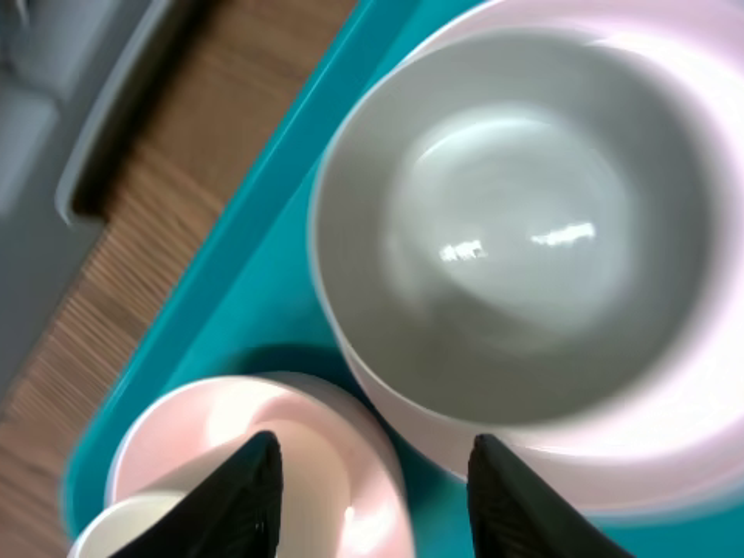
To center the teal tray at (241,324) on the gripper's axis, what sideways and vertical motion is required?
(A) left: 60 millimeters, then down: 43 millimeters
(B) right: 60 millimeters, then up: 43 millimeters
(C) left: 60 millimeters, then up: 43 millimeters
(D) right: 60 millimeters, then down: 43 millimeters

A

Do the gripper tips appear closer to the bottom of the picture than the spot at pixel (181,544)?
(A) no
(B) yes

A

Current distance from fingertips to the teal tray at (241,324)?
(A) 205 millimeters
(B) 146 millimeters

B

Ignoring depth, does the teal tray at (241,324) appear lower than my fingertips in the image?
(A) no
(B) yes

A

